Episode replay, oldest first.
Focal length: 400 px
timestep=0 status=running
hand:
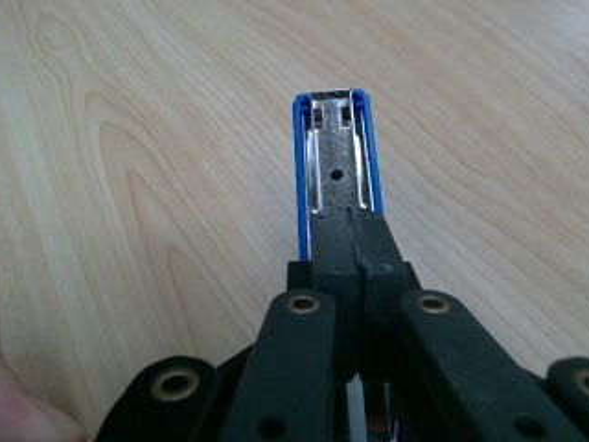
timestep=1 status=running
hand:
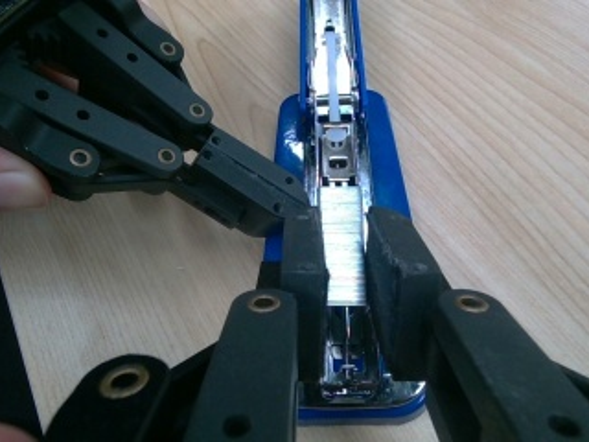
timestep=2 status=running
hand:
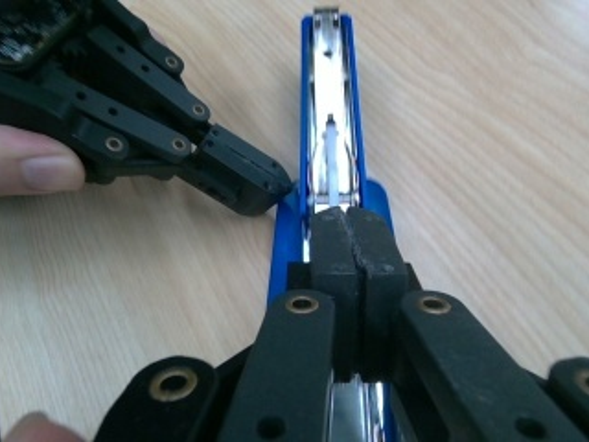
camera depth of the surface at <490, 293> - 0.160 m.
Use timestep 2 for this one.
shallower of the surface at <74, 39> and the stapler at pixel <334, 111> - The surface at <74, 39>.
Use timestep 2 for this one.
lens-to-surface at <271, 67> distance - 0.236 m.
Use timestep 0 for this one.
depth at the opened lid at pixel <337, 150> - 0.124 m.
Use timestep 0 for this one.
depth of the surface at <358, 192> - 0.115 m.
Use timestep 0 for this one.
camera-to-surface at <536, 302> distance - 0.141 m.
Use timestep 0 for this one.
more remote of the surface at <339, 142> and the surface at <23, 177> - The surface at <23, 177>.
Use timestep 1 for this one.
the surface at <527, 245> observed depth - 0.149 m.
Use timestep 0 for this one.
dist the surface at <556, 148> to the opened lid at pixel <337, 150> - 0.118 m.
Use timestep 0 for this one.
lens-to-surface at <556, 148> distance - 0.175 m.
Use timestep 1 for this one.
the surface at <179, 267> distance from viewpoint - 0.160 m.
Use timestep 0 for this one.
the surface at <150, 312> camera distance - 0.155 m.
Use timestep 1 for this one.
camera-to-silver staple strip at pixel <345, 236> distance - 0.096 m.
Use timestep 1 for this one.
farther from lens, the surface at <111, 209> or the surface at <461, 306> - The surface at <111, 209>.
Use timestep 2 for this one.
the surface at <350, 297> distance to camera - 0.075 m.
